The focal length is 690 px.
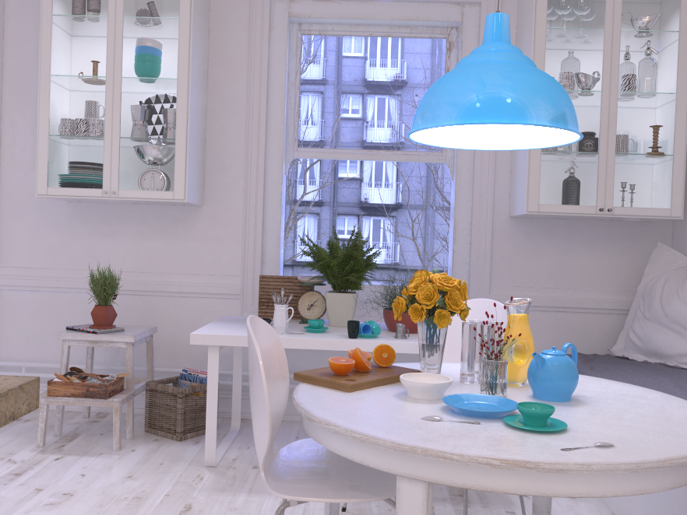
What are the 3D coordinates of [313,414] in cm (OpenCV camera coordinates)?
(-7, 38, 167)

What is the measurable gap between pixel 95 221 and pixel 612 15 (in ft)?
10.2

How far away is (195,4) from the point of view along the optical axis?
3.73m

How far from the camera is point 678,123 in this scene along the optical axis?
142 inches

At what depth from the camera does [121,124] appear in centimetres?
368

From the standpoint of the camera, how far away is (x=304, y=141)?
4205mm

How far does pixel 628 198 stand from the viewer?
363 cm

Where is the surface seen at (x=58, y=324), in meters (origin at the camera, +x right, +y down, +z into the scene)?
(-1.70, 0.40, 4.11)

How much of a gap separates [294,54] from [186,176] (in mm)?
1081

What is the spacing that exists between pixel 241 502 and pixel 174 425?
94 centimetres

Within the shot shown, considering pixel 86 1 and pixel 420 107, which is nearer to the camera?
pixel 420 107

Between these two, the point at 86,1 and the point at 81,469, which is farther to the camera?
the point at 86,1

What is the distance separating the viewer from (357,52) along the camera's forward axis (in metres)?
4.19

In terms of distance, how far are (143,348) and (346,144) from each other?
1.72 m

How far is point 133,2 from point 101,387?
202 cm

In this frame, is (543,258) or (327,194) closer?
(543,258)

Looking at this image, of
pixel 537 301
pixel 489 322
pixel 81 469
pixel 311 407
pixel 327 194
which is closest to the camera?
pixel 311 407

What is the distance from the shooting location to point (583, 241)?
13.2 feet

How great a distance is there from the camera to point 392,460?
149 centimetres

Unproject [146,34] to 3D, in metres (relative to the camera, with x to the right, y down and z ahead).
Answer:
(-1.05, -1.19, 3.67)

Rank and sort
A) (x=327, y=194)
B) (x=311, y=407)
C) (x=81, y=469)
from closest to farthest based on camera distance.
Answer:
(x=311, y=407) < (x=81, y=469) < (x=327, y=194)

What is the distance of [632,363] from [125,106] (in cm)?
297

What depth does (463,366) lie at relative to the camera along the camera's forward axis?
2.13 meters
